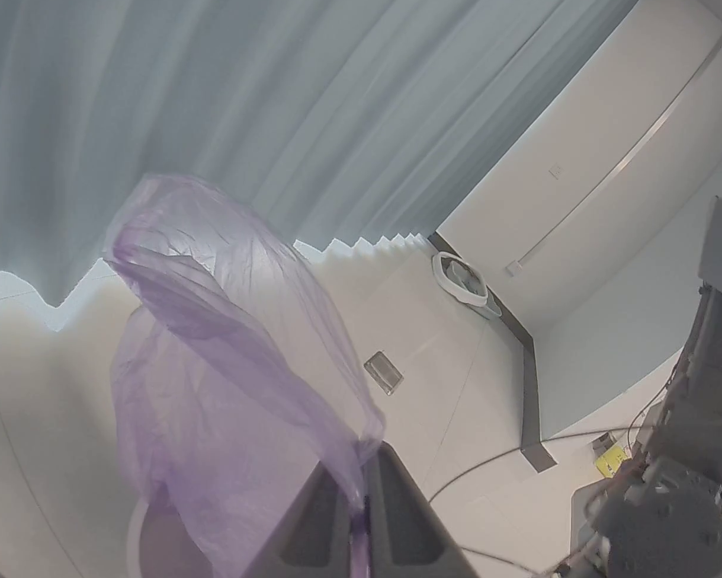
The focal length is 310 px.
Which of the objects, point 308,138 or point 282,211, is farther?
point 282,211

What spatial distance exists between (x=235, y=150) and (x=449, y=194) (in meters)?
1.421

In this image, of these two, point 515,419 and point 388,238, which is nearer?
point 515,419

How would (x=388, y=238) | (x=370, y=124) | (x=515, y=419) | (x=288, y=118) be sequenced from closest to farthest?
(x=288, y=118) < (x=370, y=124) < (x=515, y=419) < (x=388, y=238)

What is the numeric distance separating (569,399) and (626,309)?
2.012 ft

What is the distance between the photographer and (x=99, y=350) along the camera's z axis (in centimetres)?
43.3

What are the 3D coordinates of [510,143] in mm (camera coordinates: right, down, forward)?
(978, -945, 1769)

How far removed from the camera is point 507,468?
953 mm

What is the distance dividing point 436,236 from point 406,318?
3.780 ft

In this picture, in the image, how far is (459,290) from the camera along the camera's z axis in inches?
68.46

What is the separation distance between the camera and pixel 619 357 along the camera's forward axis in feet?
3.468

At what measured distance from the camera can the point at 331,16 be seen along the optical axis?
0.422 m

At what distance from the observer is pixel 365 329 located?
1.001 m

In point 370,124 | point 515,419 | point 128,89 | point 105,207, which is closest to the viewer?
point 128,89

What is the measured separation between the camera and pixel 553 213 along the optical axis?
1824 mm

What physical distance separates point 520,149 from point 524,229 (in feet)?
1.781

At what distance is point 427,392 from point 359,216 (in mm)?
673

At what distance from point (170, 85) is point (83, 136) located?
0.168 meters

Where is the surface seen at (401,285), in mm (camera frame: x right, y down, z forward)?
(189, -16, 1411)

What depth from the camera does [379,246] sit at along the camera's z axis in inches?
60.90

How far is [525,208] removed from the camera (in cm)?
189.7

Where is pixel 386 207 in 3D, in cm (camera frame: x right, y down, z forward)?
(10.4, -32.8, 121.6)

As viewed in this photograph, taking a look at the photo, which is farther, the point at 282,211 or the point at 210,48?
the point at 282,211
